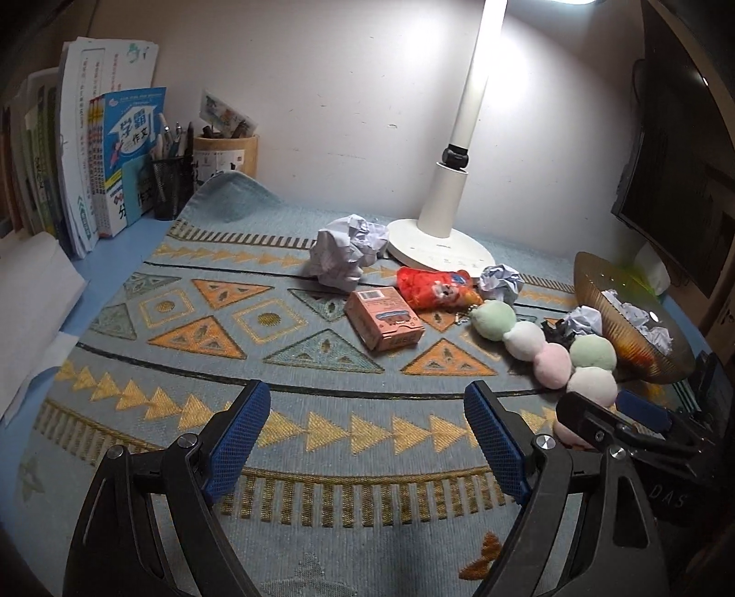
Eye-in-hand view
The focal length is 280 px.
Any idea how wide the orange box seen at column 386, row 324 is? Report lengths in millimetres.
47 mm

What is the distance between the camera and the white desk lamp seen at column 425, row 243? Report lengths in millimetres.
351 mm

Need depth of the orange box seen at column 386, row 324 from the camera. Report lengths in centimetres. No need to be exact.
21 cm

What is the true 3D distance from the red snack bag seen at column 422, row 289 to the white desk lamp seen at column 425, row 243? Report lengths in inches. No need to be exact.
5 in

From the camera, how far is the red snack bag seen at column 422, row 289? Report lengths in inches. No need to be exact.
10 in

